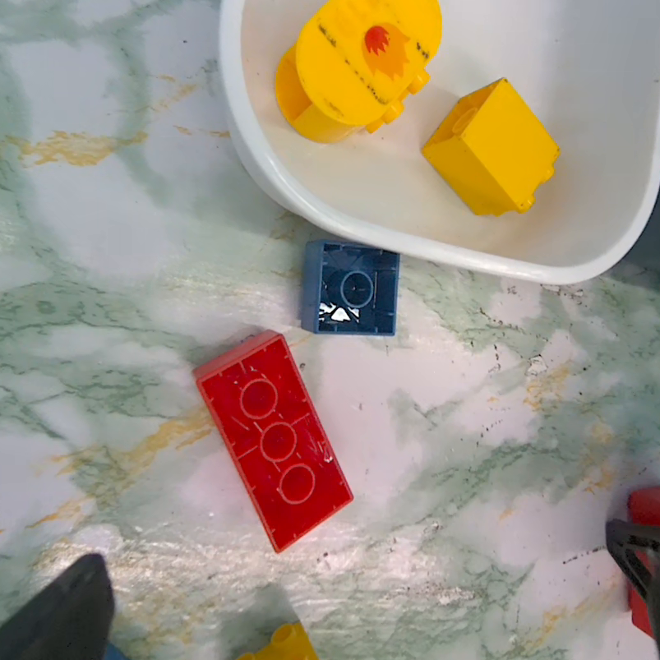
Moving the red lego at 253,388 toward the small blue lego at 352,274: up or down, as seen in the picture? Return JSON.
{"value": "up"}
Given a 2 cm finger opening, is the red lego at 253,388 narrow enough? Return JSON.
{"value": false}
